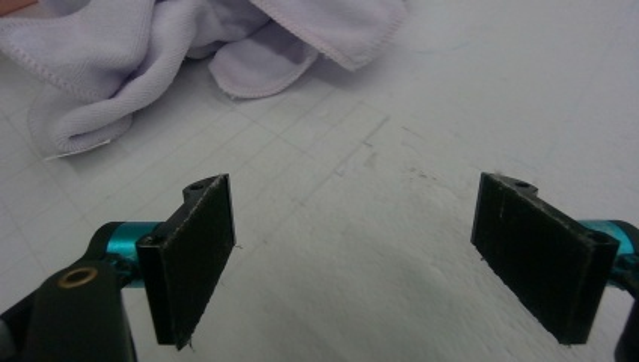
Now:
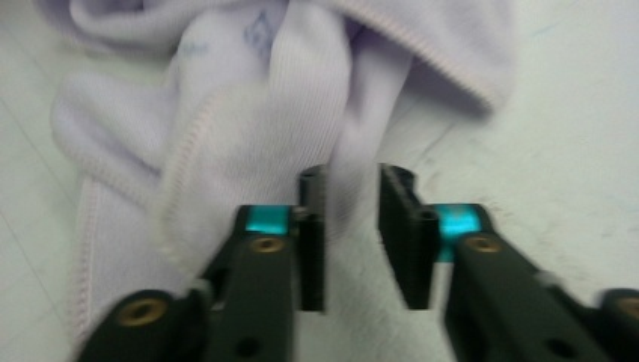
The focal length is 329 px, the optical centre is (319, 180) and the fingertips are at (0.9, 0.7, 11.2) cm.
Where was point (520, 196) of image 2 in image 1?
[444, 165]
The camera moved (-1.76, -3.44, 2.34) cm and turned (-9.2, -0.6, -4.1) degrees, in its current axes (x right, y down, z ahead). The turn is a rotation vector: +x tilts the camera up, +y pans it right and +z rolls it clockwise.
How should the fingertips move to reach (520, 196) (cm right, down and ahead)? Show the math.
Same point in image 1: (444, 165)
Lens distortion: small
Without the rotation = (444, 165) rotated by (9.2, 0.6, 4.1) degrees = (453, 120)
Disparity in y = 120 - 196 = -76 px
Pixels from centre = 120 - 180 = -60 px
Depth = (focal length * move down - pixels from centre * move ahead) / disparity = (329 * (-3.44) - (-60) * 2.34) / (-76) = (-1131.76 - (-140.4)) / (-76) = -991.36 / (-76) = 13.0 cm
Right of the camera = (x - centre x) * depth / focal length = (520 - 319) * 13.0 / 329 = 7.9 cm
Down from the camera = (y - centre y) * depth / focal length = (196 - 180) * 13.0 / 329 = 0.6 cm
Offset = (right, down, depth) - fingertips = (7.9, 0.6, 13.0) - (0.9, 0.7, 11.2) = (7.0, -0.1, 1.8) cm
Would closing now pinch that exact spot? no
